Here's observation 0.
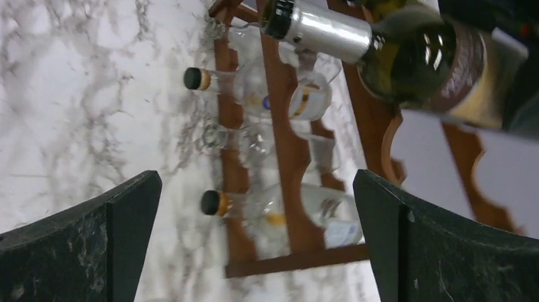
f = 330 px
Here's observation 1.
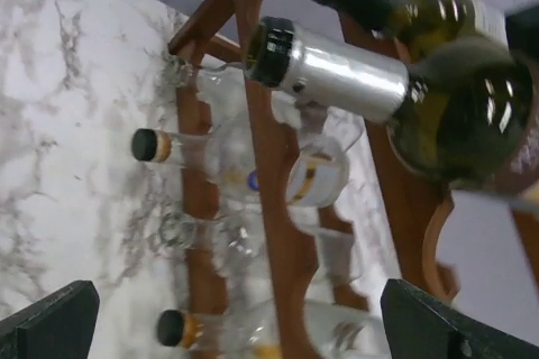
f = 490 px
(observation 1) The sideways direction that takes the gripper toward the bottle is right.
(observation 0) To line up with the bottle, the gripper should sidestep right.
